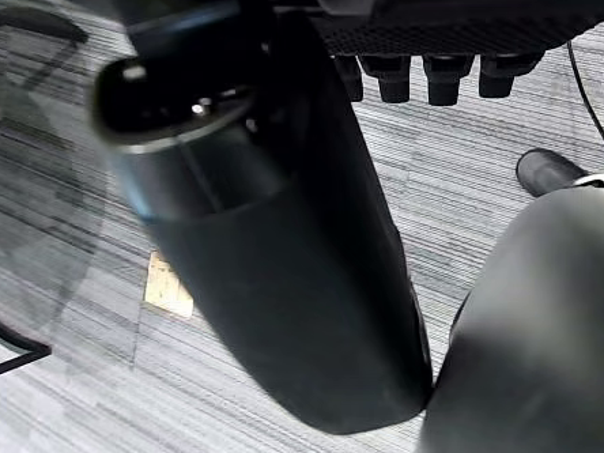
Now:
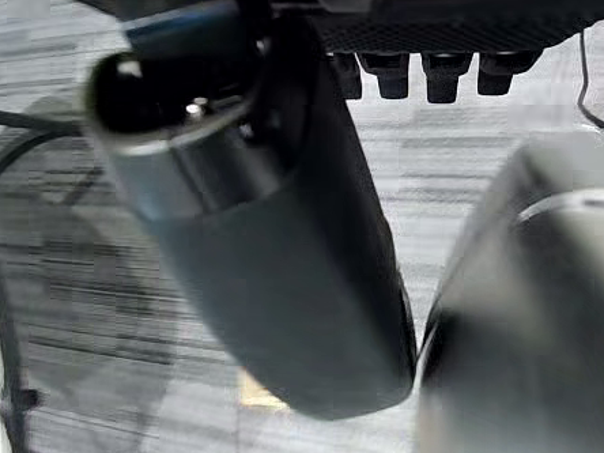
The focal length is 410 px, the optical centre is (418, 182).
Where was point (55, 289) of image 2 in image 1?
[7, 162]
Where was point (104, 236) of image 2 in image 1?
[53, 126]
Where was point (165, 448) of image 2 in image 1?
[79, 320]
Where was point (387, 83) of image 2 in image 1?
on the gripper
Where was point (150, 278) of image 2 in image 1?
[87, 175]
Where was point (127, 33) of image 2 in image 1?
on the gripper
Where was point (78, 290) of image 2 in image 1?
[26, 168]
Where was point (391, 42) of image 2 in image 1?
on the gripper
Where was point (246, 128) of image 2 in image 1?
on the gripper
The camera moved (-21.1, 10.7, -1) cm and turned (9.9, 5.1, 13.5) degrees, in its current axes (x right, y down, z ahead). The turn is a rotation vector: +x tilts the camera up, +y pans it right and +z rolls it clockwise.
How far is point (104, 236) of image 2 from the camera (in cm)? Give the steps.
Same point in image 1: (53, 126)
Lens distortion: small
Without the rotation = (53, 126) rotated by (-9.9, -5.1, -13.5) degrees = (-17, 295)
Shift in x = -17 - 104 = -121 px
Pixels from centre = -17 - 418 = -435 px
Depth = (focal length * move right - pixels from centre * move ahead) / shift = (410 * (-21.1) - (-435) * (-1)) / (-121) = (-8651 - 435) / (-121) = -9086 / (-121) = 75.1 cm
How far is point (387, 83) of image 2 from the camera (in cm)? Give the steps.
Same point in image 1: it moves with the camera, so can't triangulate
Estimated depth ~ 14.4 cm
